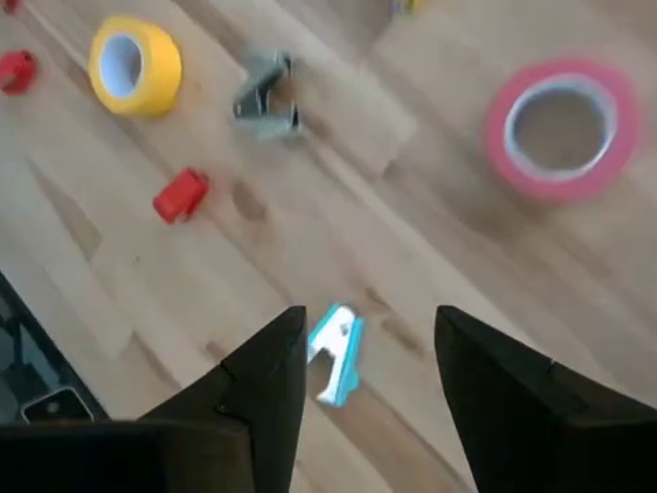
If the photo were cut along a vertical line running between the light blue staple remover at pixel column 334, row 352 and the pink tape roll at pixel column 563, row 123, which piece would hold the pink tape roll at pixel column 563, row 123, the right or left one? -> right
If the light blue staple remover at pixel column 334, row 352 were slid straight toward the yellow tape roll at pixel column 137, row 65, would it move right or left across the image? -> left
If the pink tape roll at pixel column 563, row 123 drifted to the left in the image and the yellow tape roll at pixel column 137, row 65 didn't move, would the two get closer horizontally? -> yes
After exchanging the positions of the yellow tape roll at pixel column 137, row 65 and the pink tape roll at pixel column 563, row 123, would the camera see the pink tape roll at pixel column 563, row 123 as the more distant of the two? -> yes
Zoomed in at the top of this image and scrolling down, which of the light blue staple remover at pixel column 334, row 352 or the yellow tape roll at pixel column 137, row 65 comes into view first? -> the yellow tape roll
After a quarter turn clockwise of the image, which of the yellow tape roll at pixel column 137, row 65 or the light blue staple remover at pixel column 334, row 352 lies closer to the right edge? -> the yellow tape roll
